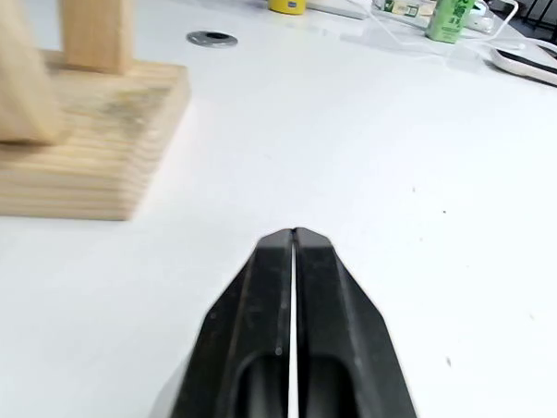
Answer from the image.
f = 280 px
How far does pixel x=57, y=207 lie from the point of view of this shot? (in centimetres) 13.6 cm
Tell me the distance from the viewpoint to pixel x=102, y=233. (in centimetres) 13.1 cm
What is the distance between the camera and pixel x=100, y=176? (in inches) 5.1 in
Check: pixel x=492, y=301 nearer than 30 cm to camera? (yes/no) yes
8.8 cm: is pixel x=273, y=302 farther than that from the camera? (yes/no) no
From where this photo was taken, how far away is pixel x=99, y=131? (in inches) 6.0 in
